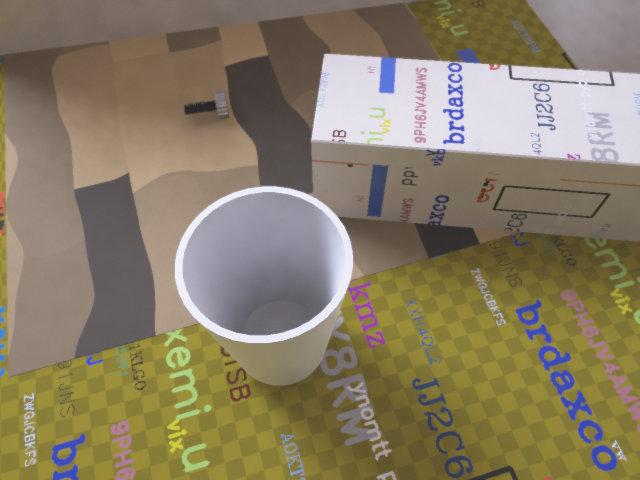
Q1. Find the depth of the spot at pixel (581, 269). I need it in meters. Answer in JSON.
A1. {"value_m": 0.32}

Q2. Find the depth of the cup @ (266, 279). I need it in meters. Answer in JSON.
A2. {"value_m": 0.29}

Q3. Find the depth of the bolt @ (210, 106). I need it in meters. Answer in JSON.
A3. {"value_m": 0.38}

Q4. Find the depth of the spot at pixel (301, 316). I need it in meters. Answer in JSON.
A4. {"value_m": 0.30}

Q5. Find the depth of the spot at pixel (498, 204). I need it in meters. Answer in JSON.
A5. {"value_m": 0.31}

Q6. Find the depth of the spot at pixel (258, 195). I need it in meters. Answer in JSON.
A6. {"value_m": 0.24}

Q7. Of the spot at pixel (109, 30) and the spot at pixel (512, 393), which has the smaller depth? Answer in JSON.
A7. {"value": "spot at pixel (512, 393)"}

